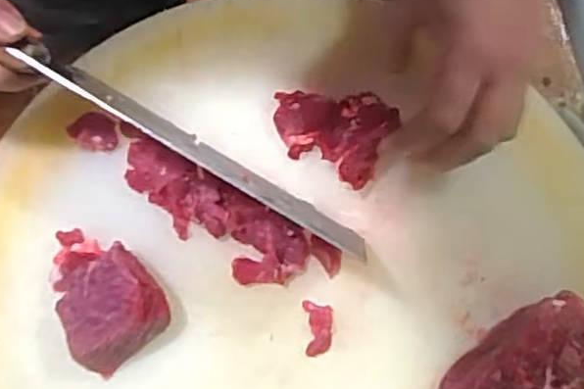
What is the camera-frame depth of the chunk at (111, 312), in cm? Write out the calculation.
Opposite edges: (111, 245), (111, 375)
Real size parallel to the image plane ≈ 7.4 cm
Size in pixels = 375 − 245 = 130 px
Focal length ≈ 710 px
Depth = focal length × real size / size in pixels = 710 × 7.4 / 130 = 40.4 cm
